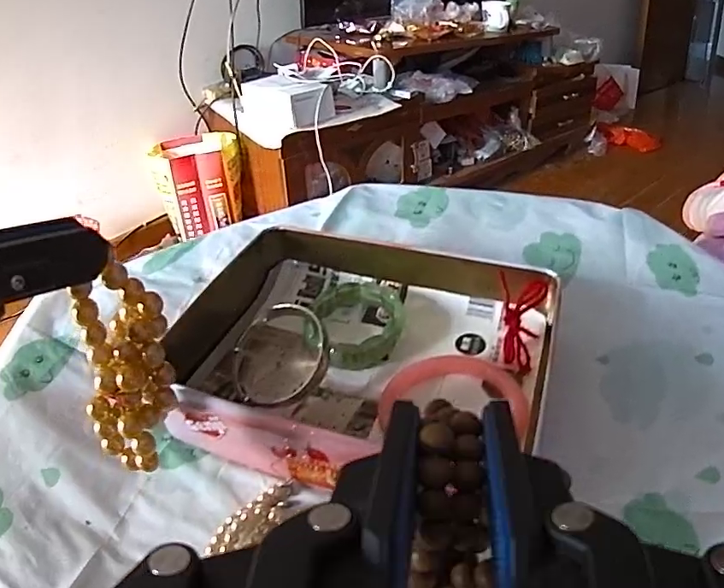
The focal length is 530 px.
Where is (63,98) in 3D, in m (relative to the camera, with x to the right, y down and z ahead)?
(-0.838, -0.516, 1.198)

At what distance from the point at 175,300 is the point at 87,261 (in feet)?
0.650

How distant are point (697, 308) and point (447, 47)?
1209 millimetres

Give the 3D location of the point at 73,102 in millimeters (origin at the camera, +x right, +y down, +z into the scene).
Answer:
(-816, -510, 1219)

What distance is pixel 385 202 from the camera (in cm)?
44.0

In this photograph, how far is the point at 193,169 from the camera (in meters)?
1.312

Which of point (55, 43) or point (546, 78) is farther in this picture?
point (546, 78)

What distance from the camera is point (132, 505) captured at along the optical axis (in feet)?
0.767

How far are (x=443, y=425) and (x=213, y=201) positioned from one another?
1344 mm

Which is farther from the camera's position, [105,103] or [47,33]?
[105,103]

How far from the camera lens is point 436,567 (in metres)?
0.103

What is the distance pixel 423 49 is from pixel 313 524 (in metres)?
1.398

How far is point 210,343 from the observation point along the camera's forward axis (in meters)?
0.313

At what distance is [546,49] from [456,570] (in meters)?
1.920

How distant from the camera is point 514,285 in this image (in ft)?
1.007

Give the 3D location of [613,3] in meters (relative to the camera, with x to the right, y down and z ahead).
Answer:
(1.303, -1.585, 2.279)

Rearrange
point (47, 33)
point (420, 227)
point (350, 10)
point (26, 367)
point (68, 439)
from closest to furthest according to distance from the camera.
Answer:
point (68, 439) < point (26, 367) < point (420, 227) < point (47, 33) < point (350, 10)

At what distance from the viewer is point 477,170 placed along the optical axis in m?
1.633

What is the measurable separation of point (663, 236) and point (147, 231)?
1480mm

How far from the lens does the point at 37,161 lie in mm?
1232

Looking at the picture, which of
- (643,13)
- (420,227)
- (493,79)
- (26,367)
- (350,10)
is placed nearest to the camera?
(26,367)

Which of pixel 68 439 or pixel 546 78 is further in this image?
pixel 546 78

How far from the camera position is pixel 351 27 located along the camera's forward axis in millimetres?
1408
